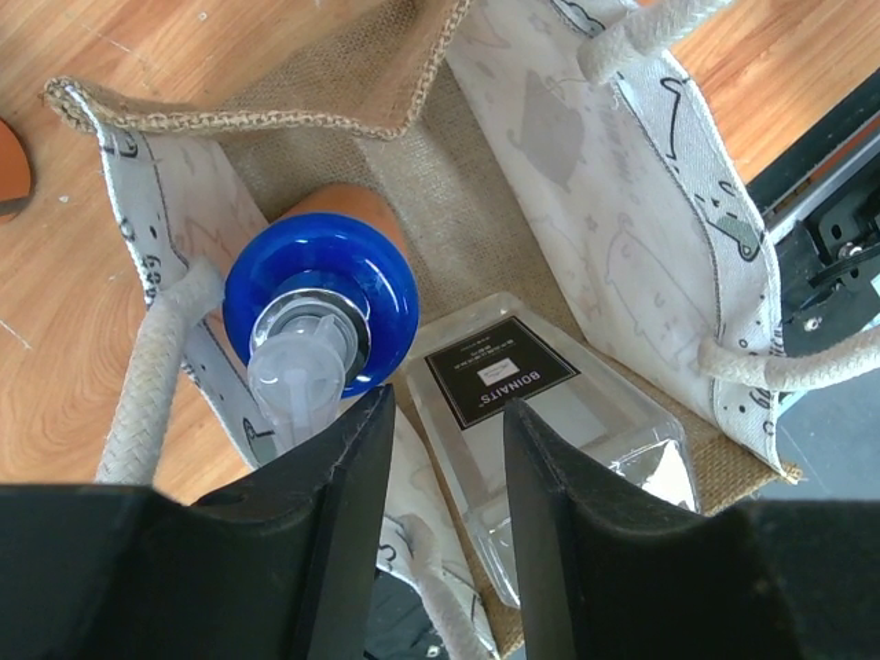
Is the blue-capped pump bottle on the gripper's right or left side? left
Are the gripper fingertips closer than 8 cm to the canvas bag @ column 465, row 227? No
Operator check: the black label left or right of TCP? right
Along the viewing direction, how far away is the black label in centimetres? Digits only. 23.5
